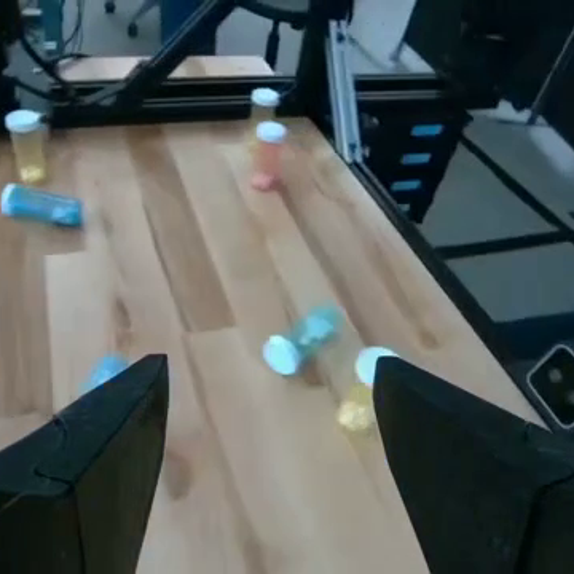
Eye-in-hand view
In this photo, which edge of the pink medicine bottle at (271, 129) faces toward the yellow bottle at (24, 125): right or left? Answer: Left.
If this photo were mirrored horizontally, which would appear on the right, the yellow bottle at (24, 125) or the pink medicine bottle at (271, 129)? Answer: The yellow bottle.
